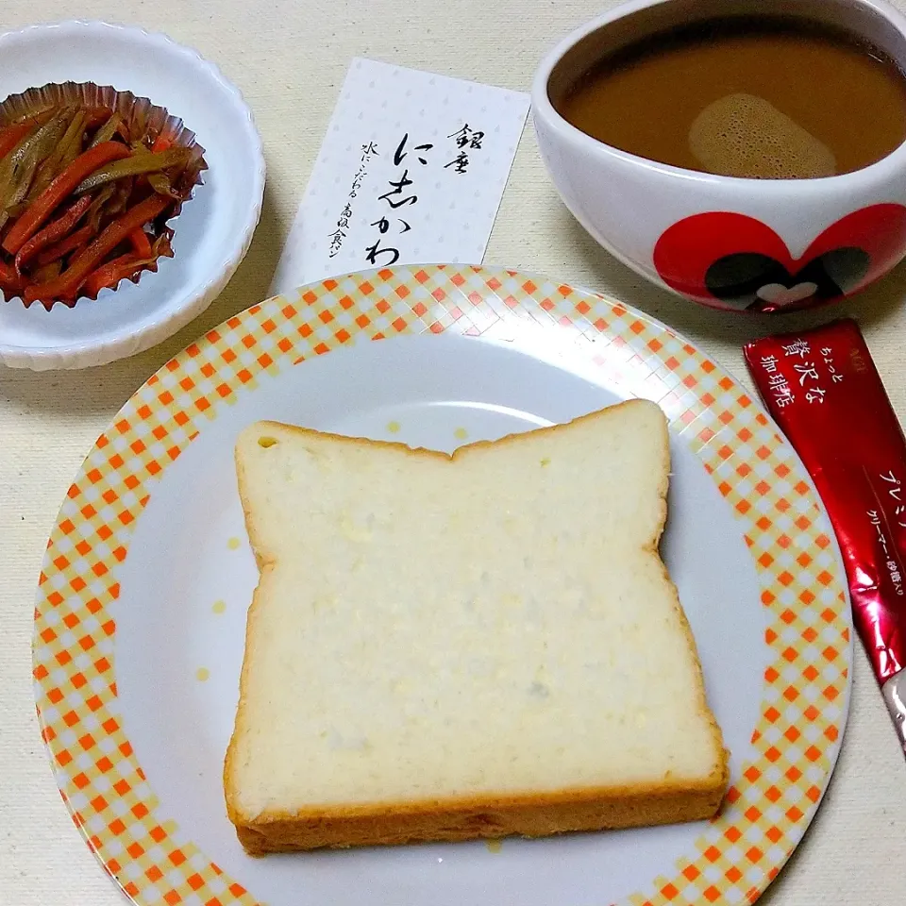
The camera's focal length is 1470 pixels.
What's the depth of the slice of white bread at x=465, y=642 in this frame?
(A) 217 millimetres
(B) 368 millimetres
(B)
What's the depth of the white paper card at x=403, y=175 in this frame?
(A) 1627 millimetres
(B) 3063 millimetres
(C) 459 millimetres
(D) 864 millimetres
(C)
Quick check: width of the slice of white bread at x=465, y=642?
(A) 110 millimetres
(B) 292 millimetres
(C) 475 millimetres
(D) 180 millimetres
(A)
